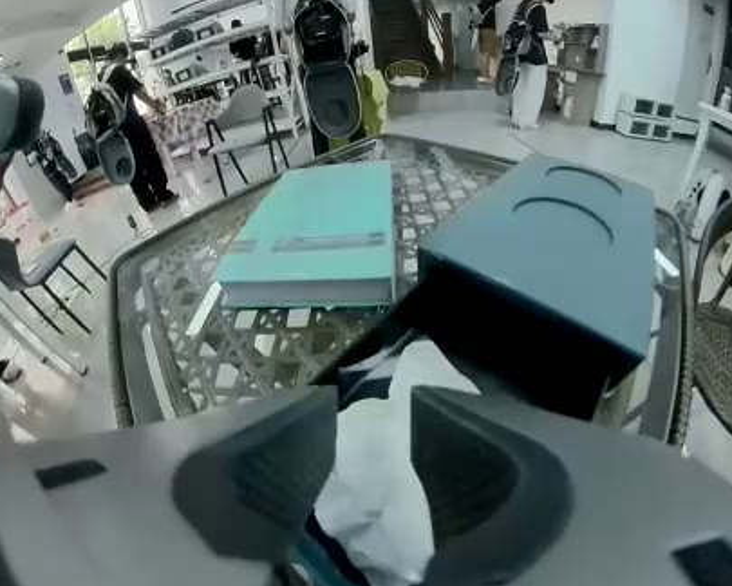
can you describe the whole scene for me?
a two-jawed gripper is holding something white and crumpled above a glass-topped table with a woven pattern, where a flat teal item and a dark blue-grey box sit. behind it is a bright room with chairs, white shelves and a staircase. a few people are standing around in the background, some with gear on their backs.
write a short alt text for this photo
a gripper holds something white and crumpled over a glass-topped woven table with a teal book-like box and a dark box on it.
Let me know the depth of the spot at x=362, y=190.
31.5 centimeters
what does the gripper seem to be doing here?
moving a crumpled white item by an open dark box
